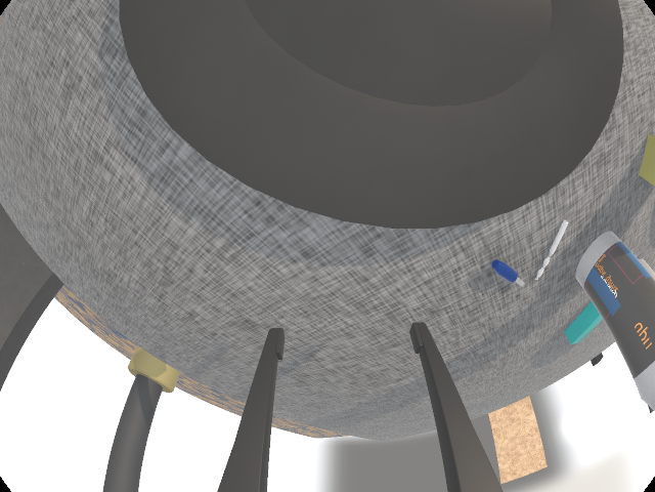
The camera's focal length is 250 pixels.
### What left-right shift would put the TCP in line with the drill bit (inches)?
5.8 inches right.

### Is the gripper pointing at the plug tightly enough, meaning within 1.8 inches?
No.

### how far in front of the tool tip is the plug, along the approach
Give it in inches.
Approximately 0.7 inches.

